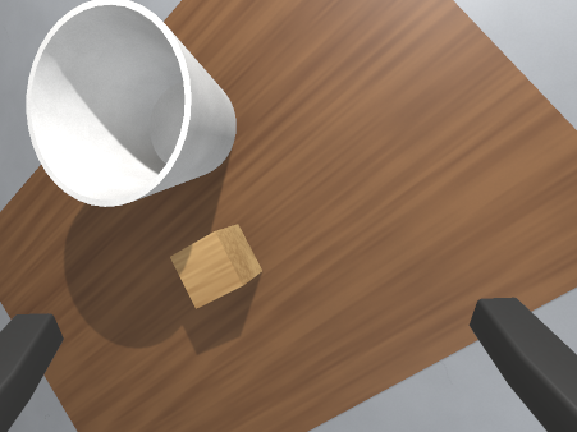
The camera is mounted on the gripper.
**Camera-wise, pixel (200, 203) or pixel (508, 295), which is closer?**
Pixel (508, 295) is nearer the lens.

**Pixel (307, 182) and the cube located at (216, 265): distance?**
About 7.1 cm, straight-line.

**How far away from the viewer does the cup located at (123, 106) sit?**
The cup located at (123, 106) sits about 21.4 cm away.

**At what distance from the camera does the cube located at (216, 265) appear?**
20.1 cm from the camera.

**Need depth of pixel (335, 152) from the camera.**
I'd estimate 21.2 cm.

